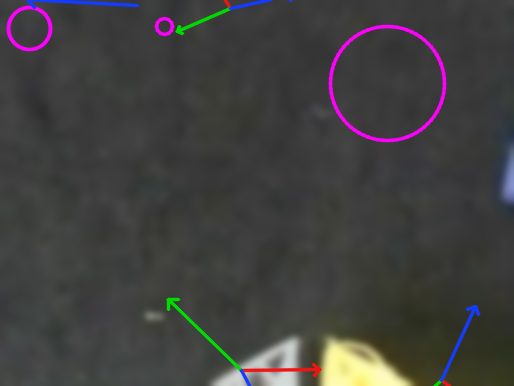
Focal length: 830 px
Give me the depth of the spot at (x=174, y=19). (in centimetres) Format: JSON {"estimate_cm": 15.3}
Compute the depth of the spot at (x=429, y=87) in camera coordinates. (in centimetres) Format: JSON {"estimate_cm": 14.5}
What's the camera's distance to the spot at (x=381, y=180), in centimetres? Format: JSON {"estimate_cm": 14.3}
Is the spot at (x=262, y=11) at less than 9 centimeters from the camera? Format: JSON {"estimate": false}
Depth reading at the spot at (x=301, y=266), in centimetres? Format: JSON {"estimate_cm": 14.3}
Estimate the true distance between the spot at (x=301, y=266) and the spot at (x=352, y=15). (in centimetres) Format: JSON {"estimate_cm": 4.6}
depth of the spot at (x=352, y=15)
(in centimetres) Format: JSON {"estimate_cm": 14.9}
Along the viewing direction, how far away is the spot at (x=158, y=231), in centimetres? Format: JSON {"estimate_cm": 14.7}
